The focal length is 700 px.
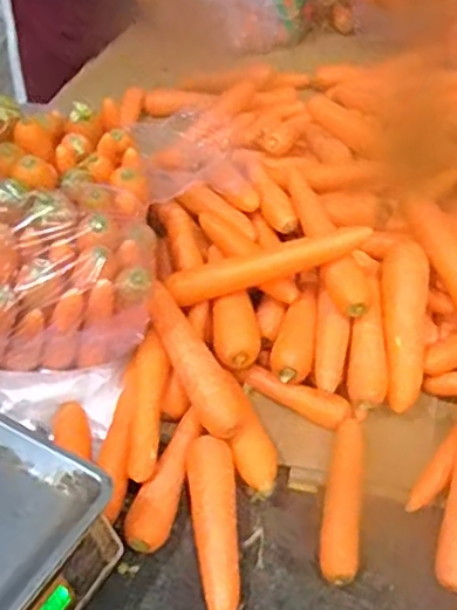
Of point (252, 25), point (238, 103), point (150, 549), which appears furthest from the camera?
point (252, 25)

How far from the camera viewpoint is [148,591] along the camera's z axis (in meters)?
0.57

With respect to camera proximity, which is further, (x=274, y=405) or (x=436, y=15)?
(x=436, y=15)

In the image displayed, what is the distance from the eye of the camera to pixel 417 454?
0.66 metres

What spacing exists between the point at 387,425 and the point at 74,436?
0.30 m

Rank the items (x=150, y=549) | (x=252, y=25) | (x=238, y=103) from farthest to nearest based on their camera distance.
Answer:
1. (x=252, y=25)
2. (x=238, y=103)
3. (x=150, y=549)

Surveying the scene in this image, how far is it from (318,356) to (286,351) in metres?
0.03

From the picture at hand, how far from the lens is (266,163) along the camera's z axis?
2.801 feet

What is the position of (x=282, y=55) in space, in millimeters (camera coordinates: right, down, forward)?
(95, -436, 1219)

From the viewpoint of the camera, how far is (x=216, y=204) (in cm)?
77.9

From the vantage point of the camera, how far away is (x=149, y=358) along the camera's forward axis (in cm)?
67.1

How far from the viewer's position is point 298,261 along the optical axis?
67.9cm

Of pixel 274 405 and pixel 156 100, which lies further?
pixel 156 100

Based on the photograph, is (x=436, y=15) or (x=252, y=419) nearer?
(x=252, y=419)

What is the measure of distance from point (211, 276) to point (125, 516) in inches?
9.44

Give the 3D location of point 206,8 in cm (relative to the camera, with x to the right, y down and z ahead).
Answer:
(-3.8, -51.7, 121.9)

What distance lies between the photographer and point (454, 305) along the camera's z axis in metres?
0.69

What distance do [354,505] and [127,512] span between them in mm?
195

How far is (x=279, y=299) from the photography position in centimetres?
71.6

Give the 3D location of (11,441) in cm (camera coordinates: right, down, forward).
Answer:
(-17.4, 11.0, 56.4)

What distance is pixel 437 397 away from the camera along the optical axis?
0.68m

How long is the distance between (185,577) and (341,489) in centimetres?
15.0

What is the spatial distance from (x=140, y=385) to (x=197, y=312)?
106mm
